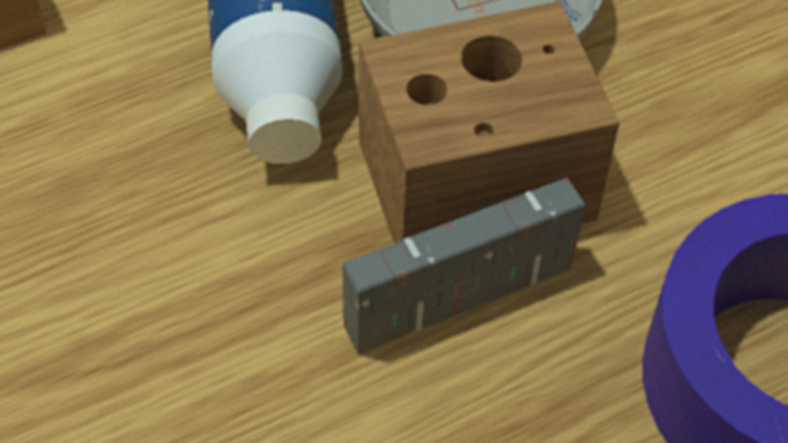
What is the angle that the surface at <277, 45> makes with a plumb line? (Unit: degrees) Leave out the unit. 57
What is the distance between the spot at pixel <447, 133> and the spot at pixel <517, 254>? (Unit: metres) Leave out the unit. 0.06
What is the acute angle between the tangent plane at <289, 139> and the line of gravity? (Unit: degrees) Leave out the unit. 0
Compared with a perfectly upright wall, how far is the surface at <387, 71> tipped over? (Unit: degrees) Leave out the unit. 90
